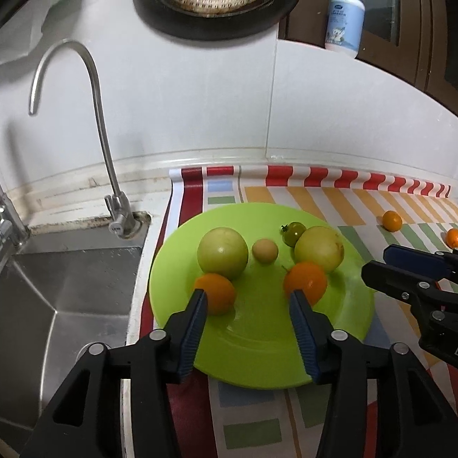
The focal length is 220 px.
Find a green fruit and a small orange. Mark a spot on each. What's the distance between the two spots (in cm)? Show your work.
Green fruit: at (222, 253), depth ≈ 18.4 cm
Small orange: at (220, 291), depth ≈ 16.7 cm
Difference in the image plane ≈ 2.9 cm
Depth difference = 18.4 − 16.7 = 1.7 cm
Straight-line distance = √(difference in the image plane² + depth difference²) = √(2.9² + 1.7²) = 3.4 cm
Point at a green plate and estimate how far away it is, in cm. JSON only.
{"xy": [247, 345], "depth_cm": 15.5}
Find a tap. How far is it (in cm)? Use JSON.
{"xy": [124, 224], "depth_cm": 24.6}
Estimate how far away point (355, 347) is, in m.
0.065
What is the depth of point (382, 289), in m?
0.114
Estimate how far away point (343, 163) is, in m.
0.359
